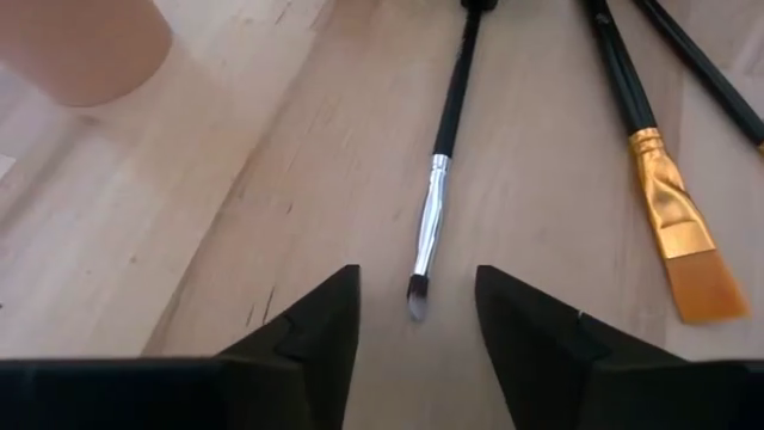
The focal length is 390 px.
Operator: Looking at this frame, how far are the fingertips from the paintbrush @ column 425, row 262? Report lengths in cm.
Robot: Distance from the fingertips to the paintbrush @ column 425, row 262: 0.9 cm.
Operator: how far forward along the gripper's pointing direction is the dark handle @ column 638, row 115 relative to the finger tips
Report lengths in cm.
Robot: The axial distance from the jaws to the dark handle @ column 638, row 115 is 3.4 cm.
Operator: How far from the tips of my gripper is the brush @ column 709, row 299? Report lengths in cm.
Robot: Measured from the fingertips, the brush @ column 709, row 299 is 7.9 cm away.
Operator: Gripper-frame vertical error to the dark handle @ column 638, row 115? Report lengths in cm.
Robot: The up/down move of the end effector in its own frame that lines it up with the dark handle @ column 638, row 115 is 4.4 cm up.
Operator: State the lateral offset of the dark handle @ column 638, row 115 with respect to the gripper tips. Report lengths in cm.
Robot: The left-right offset of the dark handle @ column 638, row 115 with respect to the end effector is 7.3 cm right.
